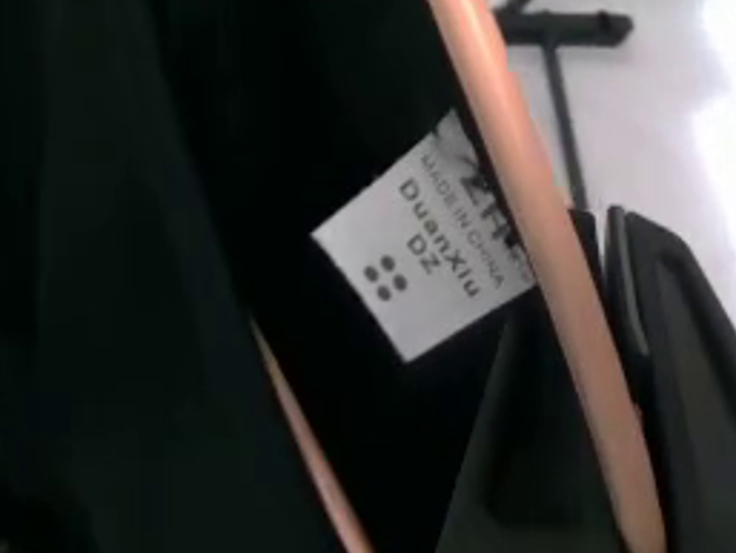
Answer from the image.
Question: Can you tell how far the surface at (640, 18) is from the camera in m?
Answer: 1.23 m.

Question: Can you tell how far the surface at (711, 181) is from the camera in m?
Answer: 1.21 m.

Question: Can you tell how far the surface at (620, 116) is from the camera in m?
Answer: 1.20 m.

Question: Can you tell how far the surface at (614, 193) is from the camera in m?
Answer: 1.17 m.

